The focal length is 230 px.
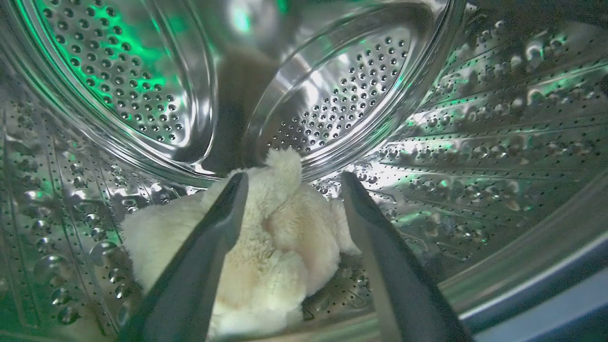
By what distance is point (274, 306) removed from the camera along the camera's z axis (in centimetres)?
15.1

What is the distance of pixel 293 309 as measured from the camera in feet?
0.520

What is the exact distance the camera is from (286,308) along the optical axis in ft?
0.504

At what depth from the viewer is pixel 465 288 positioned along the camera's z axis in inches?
5.20

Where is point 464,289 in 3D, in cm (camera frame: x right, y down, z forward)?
(9.7, 7.4, 13.2)

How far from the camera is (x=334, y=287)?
0.638 ft

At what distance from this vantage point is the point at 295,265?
0.530ft

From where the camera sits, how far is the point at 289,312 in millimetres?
157

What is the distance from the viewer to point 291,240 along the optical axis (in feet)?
0.595

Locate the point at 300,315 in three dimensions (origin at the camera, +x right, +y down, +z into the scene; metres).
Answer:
(0.001, 0.107, 0.164)

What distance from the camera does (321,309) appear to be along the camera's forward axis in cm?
17.3

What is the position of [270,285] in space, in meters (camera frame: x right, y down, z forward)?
(-0.019, 0.079, 0.152)
